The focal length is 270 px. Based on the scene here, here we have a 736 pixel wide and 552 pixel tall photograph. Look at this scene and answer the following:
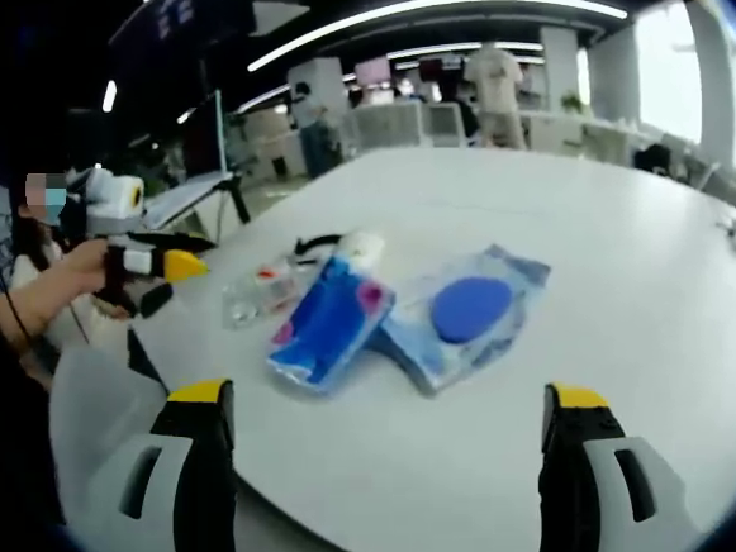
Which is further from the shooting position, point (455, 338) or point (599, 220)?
point (599, 220)

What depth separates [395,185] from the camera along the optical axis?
67.9 centimetres

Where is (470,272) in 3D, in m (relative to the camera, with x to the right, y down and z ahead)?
(0.132, -0.004, 0.329)

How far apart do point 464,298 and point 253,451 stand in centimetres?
28.0

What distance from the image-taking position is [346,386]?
0.816ft

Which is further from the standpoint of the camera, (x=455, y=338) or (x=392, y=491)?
(x=455, y=338)

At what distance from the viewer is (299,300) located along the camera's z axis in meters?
0.373

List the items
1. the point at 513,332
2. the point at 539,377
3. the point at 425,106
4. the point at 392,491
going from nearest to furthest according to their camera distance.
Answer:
the point at 392,491, the point at 539,377, the point at 513,332, the point at 425,106

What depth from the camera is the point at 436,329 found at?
0.902 feet

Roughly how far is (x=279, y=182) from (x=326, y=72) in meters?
2.609

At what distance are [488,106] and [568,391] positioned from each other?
2707mm

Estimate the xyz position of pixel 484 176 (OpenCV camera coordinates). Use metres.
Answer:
(0.312, -0.267, 0.640)

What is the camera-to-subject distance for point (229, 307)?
39.4 centimetres

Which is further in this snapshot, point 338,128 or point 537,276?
point 338,128

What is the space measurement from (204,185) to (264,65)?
562.6cm

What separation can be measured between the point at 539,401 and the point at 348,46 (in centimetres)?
630.3

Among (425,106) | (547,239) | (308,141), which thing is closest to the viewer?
(547,239)

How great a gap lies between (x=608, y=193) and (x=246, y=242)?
928 millimetres

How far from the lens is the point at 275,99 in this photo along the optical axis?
174.94 inches

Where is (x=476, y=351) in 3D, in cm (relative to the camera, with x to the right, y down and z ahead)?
(10.6, 7.5, 24.2)

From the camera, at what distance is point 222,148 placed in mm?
565

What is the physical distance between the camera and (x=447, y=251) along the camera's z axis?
0.398 meters

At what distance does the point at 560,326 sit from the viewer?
0.787ft
